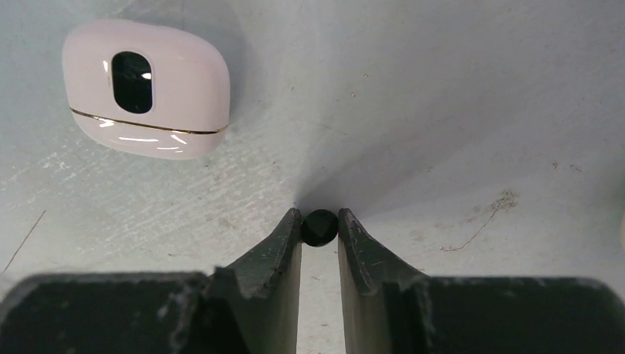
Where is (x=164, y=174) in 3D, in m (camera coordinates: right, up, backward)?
(-0.064, 0.001, -0.146)

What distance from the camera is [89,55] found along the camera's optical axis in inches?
3.98

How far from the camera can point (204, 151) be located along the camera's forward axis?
0.391 feet

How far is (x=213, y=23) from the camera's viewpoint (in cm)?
11.6

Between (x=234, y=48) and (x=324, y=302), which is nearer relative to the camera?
(x=234, y=48)

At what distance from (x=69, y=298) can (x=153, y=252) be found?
0.146m

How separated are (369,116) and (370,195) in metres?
0.036

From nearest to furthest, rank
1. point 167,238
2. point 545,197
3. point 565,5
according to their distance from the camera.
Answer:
point 565,5 → point 545,197 → point 167,238

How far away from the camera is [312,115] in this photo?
12.9 centimetres

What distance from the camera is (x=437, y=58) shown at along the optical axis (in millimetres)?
117

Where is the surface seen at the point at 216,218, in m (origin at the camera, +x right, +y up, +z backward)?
(-0.044, -0.019, -0.155)

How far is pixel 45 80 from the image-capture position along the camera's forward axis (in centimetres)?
12.9

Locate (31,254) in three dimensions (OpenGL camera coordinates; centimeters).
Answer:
(-14.4, -4.0, -17.2)

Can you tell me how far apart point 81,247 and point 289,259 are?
0.407 ft

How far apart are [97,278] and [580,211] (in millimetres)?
178

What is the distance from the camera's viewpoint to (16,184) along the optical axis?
0.500 ft

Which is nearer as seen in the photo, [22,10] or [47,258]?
[22,10]

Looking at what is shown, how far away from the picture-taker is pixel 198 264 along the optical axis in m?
0.170

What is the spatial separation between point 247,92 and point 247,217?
0.190 ft

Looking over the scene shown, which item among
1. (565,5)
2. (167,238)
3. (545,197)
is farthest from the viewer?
(167,238)

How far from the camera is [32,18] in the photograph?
4.66 inches

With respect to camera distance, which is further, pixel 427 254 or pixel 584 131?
pixel 427 254

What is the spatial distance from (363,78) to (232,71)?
4.8cm
